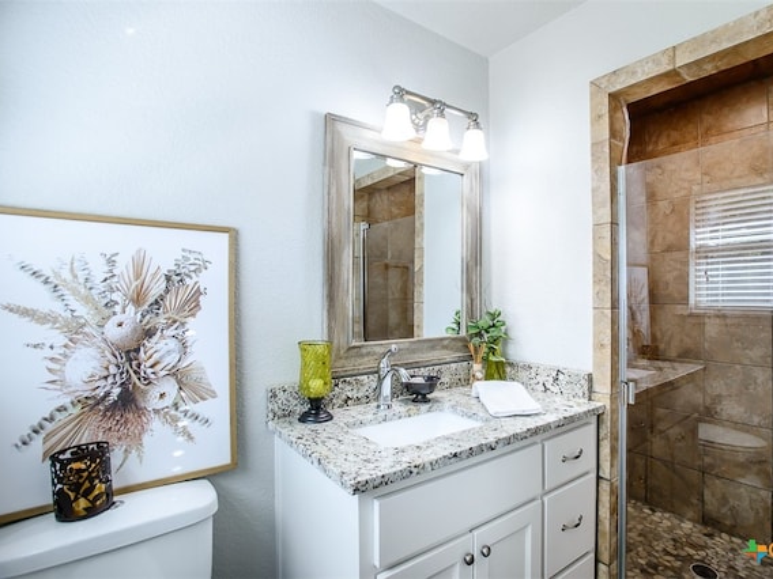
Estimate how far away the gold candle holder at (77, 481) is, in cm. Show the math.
Endpoints: (81, 444), (81, 520)
True span ~ 18.2 cm
Span in the image = 520 - 444 = 76 px
Focal length ~ 400 px
Depth = focal length * true span / span in the image = 400 * 18.2 / 76 = 95.8 cm
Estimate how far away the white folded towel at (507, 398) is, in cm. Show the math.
Endpoints: (472, 384), (542, 412)
True span ~ 27.9 cm
Span in the image = sqrt((542 - 472)**2 + (412 - 384)**2) = 75 px
Depth = focal length * true span / span in the image = 400 * 27.9 / 75 = 148.8 cm
